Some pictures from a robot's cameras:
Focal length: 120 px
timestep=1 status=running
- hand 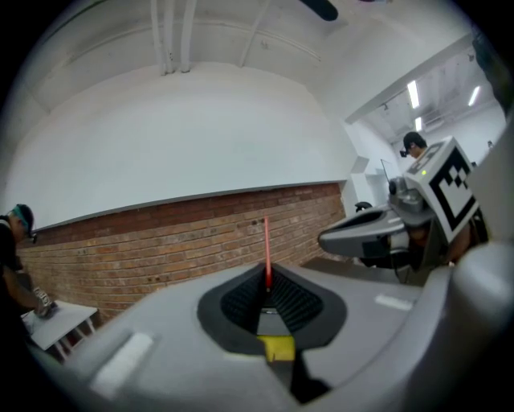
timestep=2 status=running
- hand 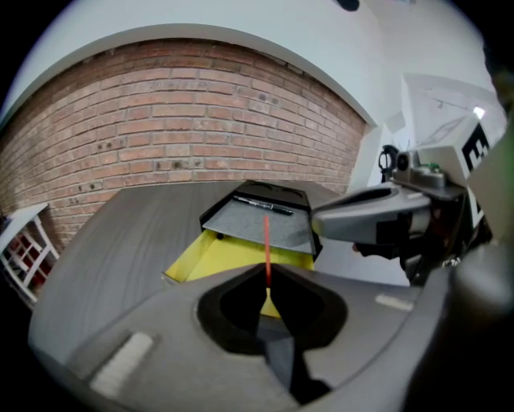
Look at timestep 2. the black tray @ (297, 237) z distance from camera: 20.0 centimeters.
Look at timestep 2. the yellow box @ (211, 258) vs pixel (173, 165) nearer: The yellow box @ (211, 258).
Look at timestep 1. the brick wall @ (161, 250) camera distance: 59.2 centimeters.
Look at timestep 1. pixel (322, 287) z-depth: 6.3 centimeters.
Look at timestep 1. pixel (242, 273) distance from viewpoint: 9.0 centimeters.
